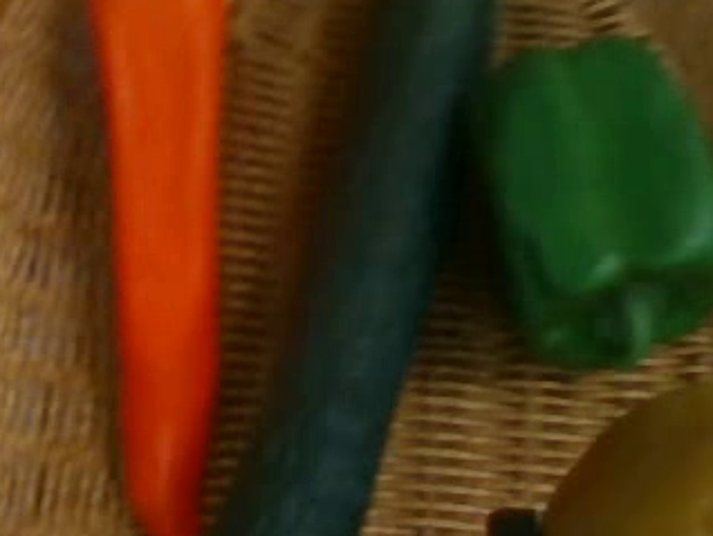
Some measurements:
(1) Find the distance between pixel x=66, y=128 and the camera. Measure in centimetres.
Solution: around 41.0 cm
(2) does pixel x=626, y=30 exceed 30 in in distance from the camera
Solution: no
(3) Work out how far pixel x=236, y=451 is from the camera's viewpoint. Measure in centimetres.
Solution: around 39.2 cm
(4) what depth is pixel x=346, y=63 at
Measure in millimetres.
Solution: around 427 mm
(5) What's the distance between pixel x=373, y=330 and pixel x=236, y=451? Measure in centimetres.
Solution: around 7.4 cm
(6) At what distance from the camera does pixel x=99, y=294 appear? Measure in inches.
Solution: around 15.9 in
